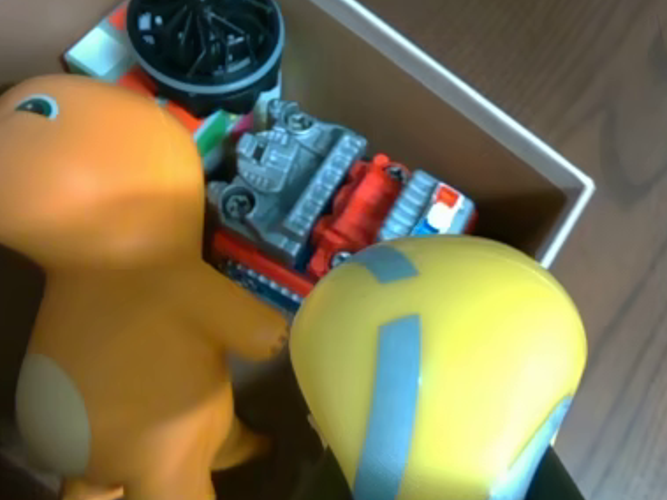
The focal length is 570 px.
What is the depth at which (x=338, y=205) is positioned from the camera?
0.696 feet

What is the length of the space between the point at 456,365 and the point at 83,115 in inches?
5.77

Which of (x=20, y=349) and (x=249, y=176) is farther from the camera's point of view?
(x=20, y=349)

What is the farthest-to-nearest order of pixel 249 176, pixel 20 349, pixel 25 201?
pixel 20 349, pixel 249 176, pixel 25 201

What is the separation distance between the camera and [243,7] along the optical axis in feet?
0.676

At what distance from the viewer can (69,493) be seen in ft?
0.590

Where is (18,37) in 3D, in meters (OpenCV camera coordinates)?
(-0.105, -0.072, 0.212)

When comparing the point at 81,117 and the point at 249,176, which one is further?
the point at 249,176

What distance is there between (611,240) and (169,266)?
0.747ft

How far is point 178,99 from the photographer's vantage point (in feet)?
0.683

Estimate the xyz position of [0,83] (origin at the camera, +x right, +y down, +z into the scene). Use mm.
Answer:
(-115, -58, 220)

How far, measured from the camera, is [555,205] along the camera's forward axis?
193 mm

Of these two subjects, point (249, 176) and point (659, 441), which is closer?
point (249, 176)

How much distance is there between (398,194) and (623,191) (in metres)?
0.176

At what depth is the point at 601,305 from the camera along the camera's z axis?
28.0cm

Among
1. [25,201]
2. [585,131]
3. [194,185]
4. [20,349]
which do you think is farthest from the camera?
[585,131]

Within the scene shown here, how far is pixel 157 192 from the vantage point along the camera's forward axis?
181mm

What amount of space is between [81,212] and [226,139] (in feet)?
0.217

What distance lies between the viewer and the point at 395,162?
0.758 ft

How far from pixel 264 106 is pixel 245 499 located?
0.503 ft

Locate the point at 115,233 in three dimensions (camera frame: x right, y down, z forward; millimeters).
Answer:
(-61, -5, 176)

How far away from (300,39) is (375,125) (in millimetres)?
42

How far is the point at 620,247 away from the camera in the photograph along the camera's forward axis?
11.46 inches
